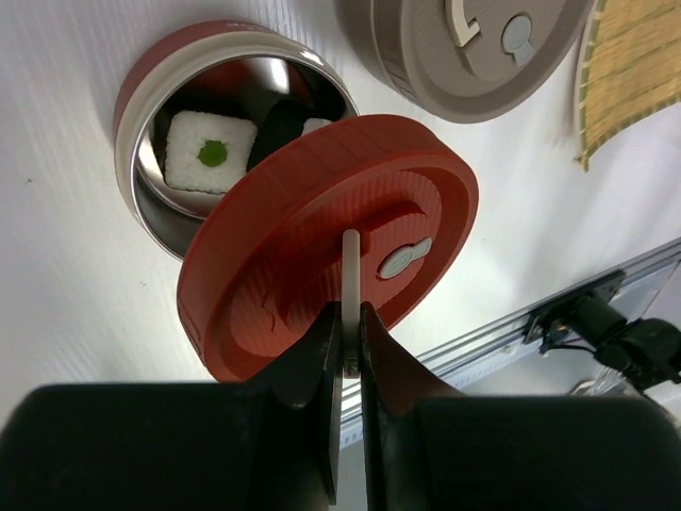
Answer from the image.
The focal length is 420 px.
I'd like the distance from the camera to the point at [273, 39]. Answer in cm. 16.6 cm or so.
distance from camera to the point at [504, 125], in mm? Approximately 326 mm.
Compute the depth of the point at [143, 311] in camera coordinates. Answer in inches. It's about 10.6 in away.
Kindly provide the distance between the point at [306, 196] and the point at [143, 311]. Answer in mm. My estimate is 212 mm.
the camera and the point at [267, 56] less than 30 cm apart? Yes
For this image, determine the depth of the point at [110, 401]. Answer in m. About 0.034 m.
